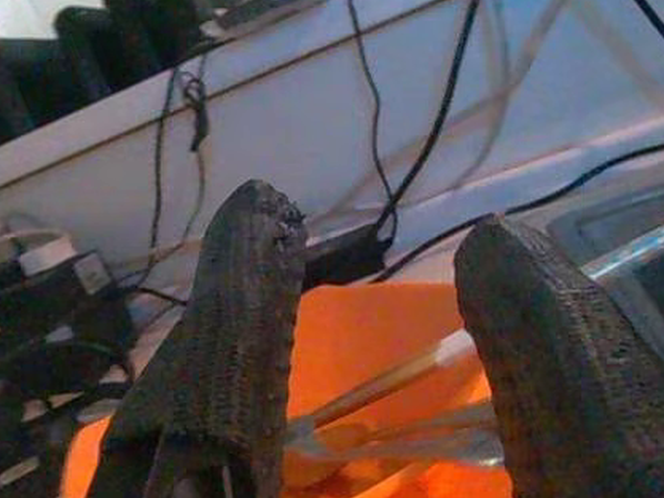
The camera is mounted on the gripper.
(1) please estimate depth for pixel (556, 481)
Answer in a sentence.
Solution: Its depth is about 2.7 inches.
(2) Which is further off, pixel (336, 428) or pixel (425, 194)? Answer in a sentence.
Solution: Pixel (425, 194) is further away.
(3) I'm checking: pixel (585, 131) further than 40 inches from the camera?
Solution: Nope.
(4) Can you tell how far pixel (566, 174) is from the camera? Answer in a sentence.
Solution: I'd estimate 22.2 inches.
(5) How far away from the viewer does pixel (480, 86) sit? Answer in a sentence.
Solution: Pixel (480, 86) sits about 21.5 inches away.
(6) what is distance of pixel (389, 67) to the camera
Tell me briefly.
Solution: Estimated at 21.9 inches.
(7) Taking depth into account, what's the distance between pixel (389, 67) and pixel (566, 174)? Tell me briefly.
Solution: approx 7.1 inches
